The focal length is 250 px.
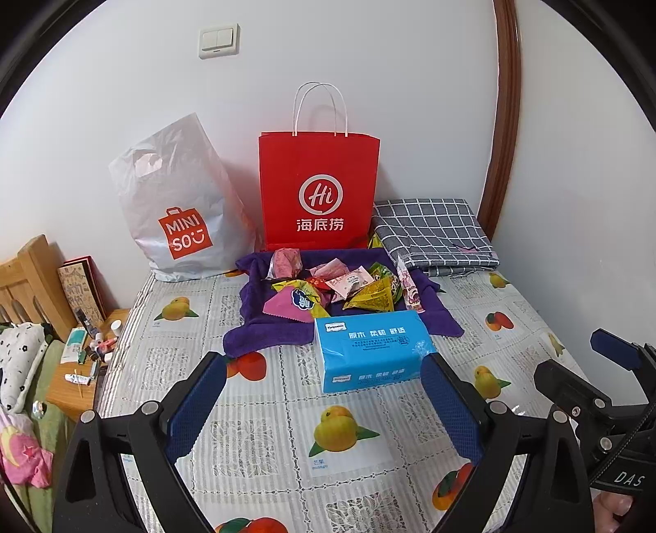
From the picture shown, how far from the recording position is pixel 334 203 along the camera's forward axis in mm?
480

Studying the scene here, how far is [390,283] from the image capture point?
407 millimetres

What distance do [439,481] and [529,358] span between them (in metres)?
0.302

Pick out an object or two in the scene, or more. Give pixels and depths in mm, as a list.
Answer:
- snacks (340, 287): 430 mm
- folded checked cloth (431, 229): 598 mm
- red paper bag (320, 184): 451 mm
- purple towel (254, 334): 348 mm
- blue tissue pack (371, 349): 302 mm
- white plastic bag (176, 205): 373 mm

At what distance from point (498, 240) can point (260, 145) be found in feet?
2.541

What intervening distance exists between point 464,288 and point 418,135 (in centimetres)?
40.7

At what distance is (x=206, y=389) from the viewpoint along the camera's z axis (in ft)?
0.280

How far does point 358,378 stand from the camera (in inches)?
11.93

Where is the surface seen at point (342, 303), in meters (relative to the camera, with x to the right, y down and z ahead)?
(0.036, 0.035, 0.450)

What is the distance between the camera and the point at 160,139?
272 millimetres

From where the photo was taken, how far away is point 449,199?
0.642 m

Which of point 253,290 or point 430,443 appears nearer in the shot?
point 430,443

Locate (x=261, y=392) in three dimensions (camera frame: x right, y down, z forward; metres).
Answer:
(-0.082, 0.145, 0.307)

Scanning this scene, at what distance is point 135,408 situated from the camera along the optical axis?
9.80 inches

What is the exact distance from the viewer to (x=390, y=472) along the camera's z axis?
0.223m

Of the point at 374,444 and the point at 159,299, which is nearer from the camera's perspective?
the point at 374,444

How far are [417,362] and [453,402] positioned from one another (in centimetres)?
25.0

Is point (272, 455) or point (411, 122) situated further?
point (411, 122)
